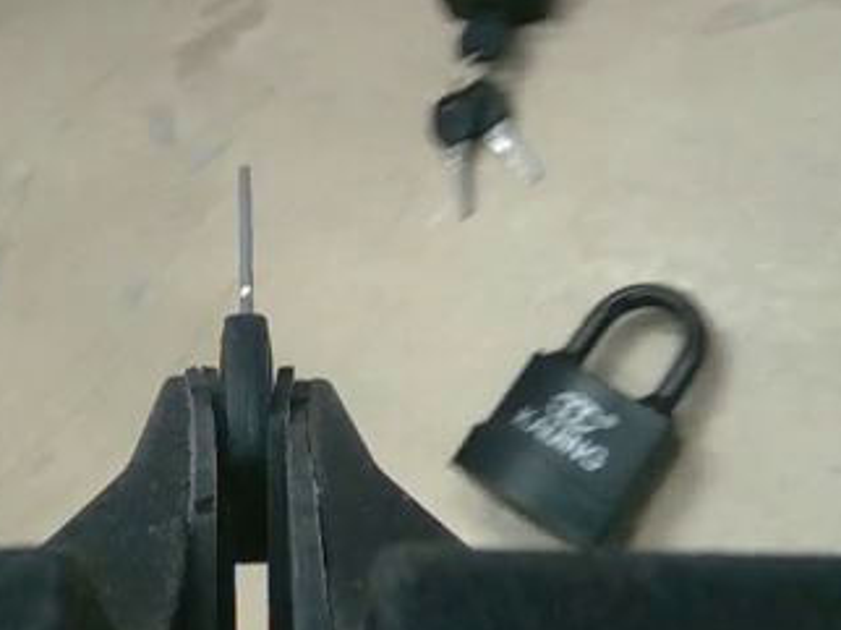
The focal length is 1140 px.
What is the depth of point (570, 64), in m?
0.452
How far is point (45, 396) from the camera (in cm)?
51.4
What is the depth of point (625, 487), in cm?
33.1
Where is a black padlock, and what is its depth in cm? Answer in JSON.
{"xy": [573, 453], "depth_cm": 34.1}
